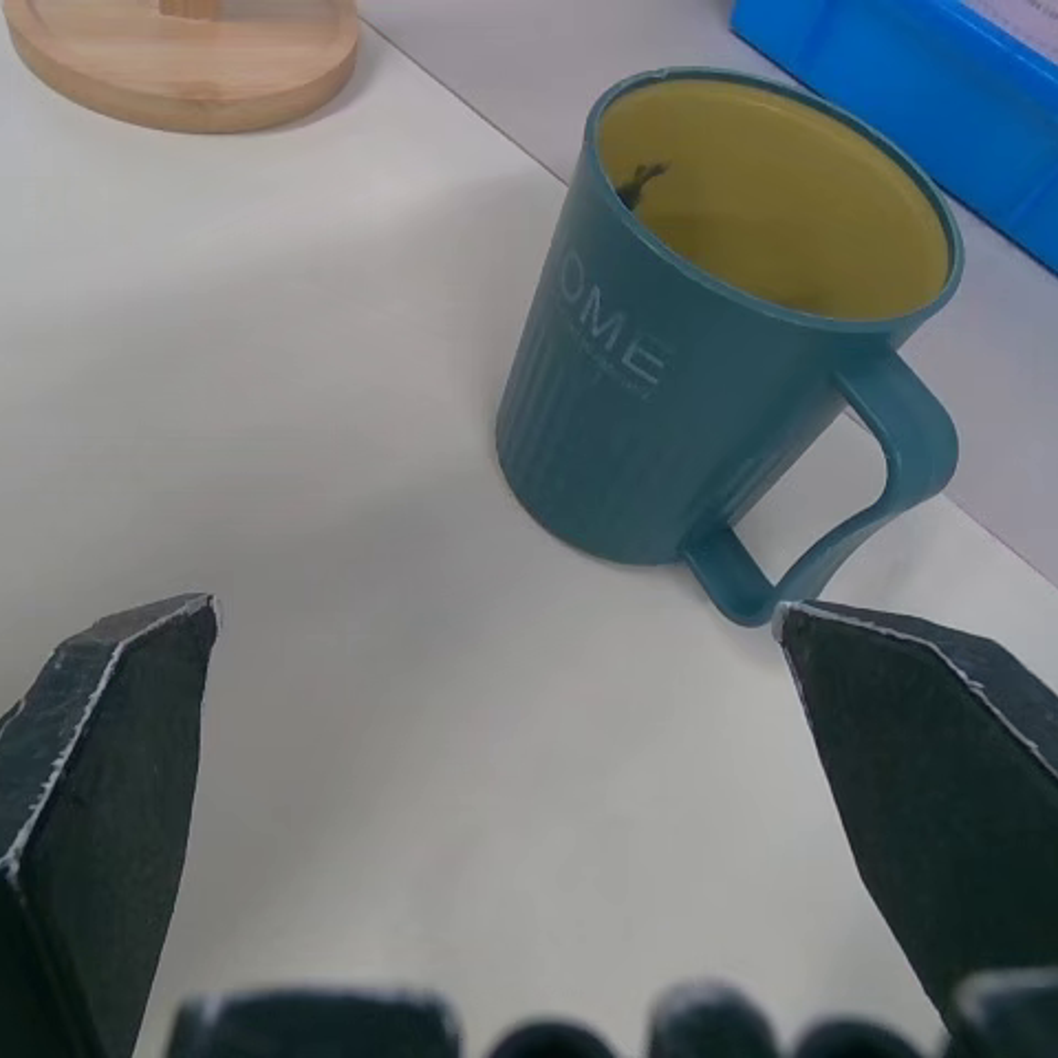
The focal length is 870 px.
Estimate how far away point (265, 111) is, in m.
0.300
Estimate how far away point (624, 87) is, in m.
0.180
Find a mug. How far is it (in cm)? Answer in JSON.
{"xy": [717, 355], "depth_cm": 16.5}
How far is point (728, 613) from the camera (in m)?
0.218
